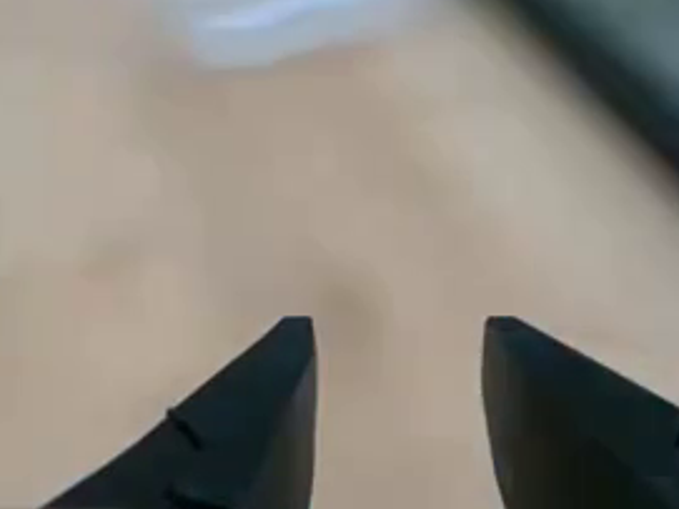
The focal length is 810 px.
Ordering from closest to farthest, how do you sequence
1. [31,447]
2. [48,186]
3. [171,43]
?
1. [31,447]
2. [48,186]
3. [171,43]

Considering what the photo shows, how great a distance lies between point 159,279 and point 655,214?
163mm

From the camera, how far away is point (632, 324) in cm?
24.1

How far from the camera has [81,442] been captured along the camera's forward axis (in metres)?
0.227

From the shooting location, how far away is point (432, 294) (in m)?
0.253

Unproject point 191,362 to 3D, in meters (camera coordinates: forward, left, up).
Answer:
(0.242, 0.044, -0.032)

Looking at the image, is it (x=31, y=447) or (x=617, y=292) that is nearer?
(x=31, y=447)

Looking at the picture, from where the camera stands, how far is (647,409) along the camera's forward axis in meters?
0.076

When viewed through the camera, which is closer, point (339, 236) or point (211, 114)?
point (339, 236)

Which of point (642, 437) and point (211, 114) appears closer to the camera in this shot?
point (642, 437)

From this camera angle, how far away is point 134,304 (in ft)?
0.843

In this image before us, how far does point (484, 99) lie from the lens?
1.021 ft

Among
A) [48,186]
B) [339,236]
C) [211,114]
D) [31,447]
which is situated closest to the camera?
[31,447]

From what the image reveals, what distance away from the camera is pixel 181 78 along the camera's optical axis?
13.09 inches

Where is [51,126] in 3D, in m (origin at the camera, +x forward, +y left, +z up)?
(0.317, 0.115, 0.051)

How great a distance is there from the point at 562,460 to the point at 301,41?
28.9 cm

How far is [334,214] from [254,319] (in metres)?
0.049

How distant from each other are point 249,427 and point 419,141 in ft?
0.771

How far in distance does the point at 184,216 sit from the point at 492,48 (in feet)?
0.478

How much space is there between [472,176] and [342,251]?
5.6 centimetres

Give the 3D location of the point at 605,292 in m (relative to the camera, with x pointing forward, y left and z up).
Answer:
(0.249, -0.080, -0.011)

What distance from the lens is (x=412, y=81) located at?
321 mm

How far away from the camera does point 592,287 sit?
9.88 inches
